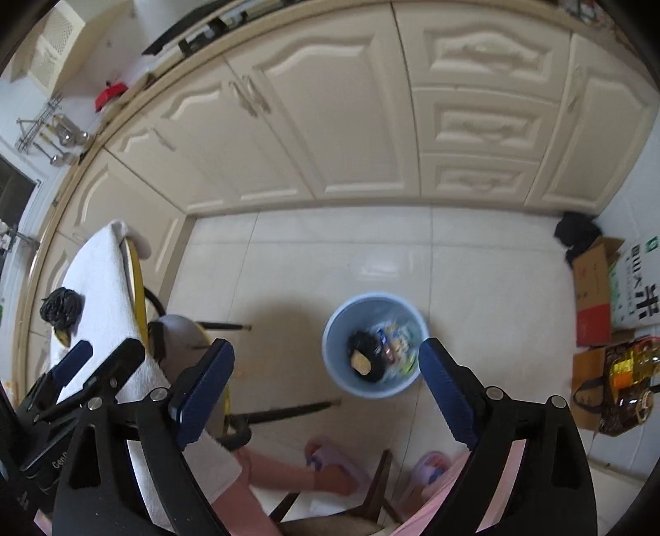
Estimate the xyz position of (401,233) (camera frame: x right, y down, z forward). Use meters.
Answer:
(0.282, -0.138, 0.902)

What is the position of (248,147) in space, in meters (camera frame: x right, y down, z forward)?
(-0.251, -0.405, 0.745)

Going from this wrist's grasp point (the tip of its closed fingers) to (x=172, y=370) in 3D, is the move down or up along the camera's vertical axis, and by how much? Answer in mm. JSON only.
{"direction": "down", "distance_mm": 180}

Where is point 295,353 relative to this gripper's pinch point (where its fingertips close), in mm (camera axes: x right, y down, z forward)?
(-103, 255, 736)

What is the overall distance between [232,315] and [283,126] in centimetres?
75.7

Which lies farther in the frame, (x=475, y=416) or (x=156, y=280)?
(x=156, y=280)

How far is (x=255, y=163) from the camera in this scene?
820 mm

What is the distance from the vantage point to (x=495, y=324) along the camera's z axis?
2.216 ft

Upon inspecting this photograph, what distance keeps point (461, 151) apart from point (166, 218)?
1344 millimetres

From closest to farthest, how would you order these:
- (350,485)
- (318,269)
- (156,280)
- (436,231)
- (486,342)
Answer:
(350,485), (486,342), (436,231), (318,269), (156,280)

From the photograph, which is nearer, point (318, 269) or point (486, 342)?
point (486, 342)

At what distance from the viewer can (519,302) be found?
66.5 cm

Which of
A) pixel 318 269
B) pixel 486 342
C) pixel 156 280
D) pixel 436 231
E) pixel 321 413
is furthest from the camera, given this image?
pixel 156 280

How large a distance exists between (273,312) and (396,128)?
758mm

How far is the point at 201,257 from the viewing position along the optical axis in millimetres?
1212

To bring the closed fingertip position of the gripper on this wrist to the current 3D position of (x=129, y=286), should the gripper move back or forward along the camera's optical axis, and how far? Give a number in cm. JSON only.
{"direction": "forward", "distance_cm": 9.5}

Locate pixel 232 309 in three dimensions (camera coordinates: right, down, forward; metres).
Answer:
(-0.394, 0.166, 1.028)

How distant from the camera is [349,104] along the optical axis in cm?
53.8

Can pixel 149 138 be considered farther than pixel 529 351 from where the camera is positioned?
Yes

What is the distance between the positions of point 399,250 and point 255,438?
0.886 m

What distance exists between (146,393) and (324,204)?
0.959 m

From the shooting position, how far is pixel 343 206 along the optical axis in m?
1.027

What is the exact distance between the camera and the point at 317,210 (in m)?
1.066

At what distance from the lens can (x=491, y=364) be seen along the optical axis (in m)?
0.634

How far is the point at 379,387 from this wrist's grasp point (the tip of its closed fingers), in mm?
541

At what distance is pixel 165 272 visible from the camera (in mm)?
1162

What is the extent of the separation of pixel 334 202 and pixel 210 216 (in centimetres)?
75.1
